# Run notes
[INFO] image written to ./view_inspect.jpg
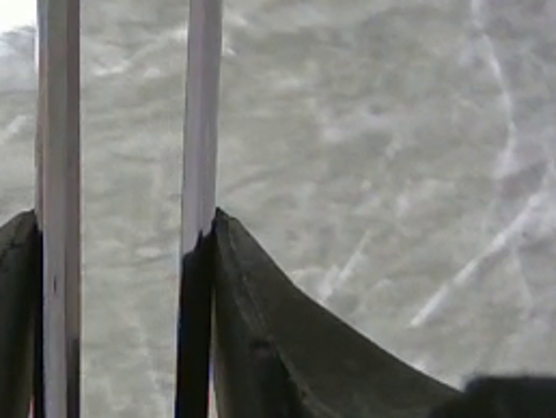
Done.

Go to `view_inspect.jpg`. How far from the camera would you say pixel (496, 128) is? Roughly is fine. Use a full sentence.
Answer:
Pixel (496, 128) sits 0.35 metres from the camera.
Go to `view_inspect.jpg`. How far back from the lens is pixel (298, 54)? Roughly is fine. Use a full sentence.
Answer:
The camera is separated from pixel (298, 54) by 0.32 metres.
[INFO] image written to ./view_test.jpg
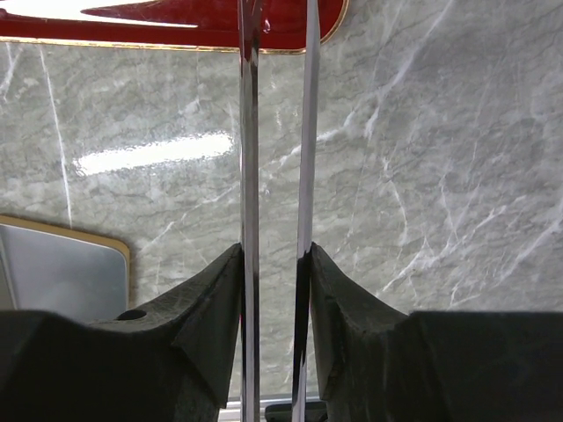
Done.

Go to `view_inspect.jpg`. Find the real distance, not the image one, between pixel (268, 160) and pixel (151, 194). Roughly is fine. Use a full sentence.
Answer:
The actual distance between pixel (268, 160) and pixel (151, 194) is close to 0.05 metres.
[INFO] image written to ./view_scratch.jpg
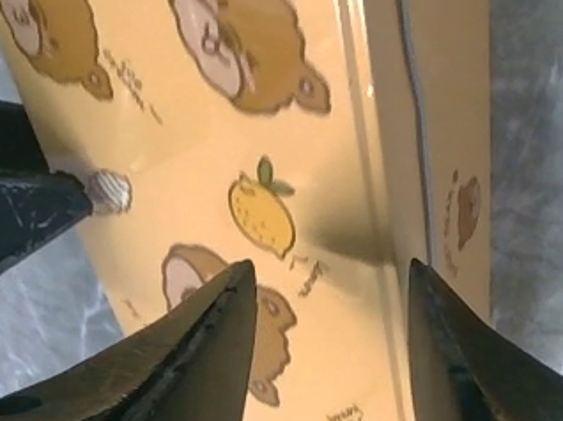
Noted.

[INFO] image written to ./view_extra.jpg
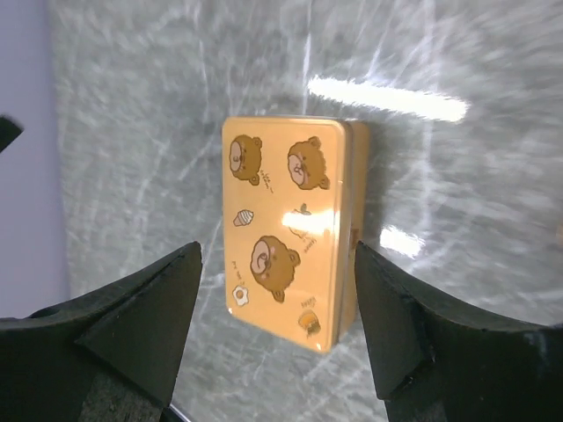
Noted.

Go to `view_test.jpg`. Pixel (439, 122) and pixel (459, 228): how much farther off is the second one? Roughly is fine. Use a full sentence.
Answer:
Along the optical axis, pixel (459, 228) is offset behind pixel (439, 122) by 0.05 metres.
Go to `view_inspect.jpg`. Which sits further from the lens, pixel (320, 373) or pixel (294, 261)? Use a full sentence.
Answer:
Comparing pixel (320, 373) and pixel (294, 261), the more distant object is pixel (294, 261).
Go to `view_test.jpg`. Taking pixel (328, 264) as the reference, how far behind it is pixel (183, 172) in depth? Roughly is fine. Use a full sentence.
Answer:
Behind pixel (328, 264), at a greater camera distance, sits pixel (183, 172), by 0.14 metres.
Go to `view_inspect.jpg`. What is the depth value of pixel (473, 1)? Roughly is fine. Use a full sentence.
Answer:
From the lens, pixel (473, 1) is about 0.31 metres away.
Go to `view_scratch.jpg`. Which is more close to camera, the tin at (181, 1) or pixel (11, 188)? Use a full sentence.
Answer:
Between the tin at (181, 1) and pixel (11, 188), the one closer to the camera is the tin at (181, 1).
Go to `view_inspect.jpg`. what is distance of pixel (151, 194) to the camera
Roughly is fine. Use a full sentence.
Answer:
Relative to the camera, pixel (151, 194) sits at a depth of 0.35 metres.
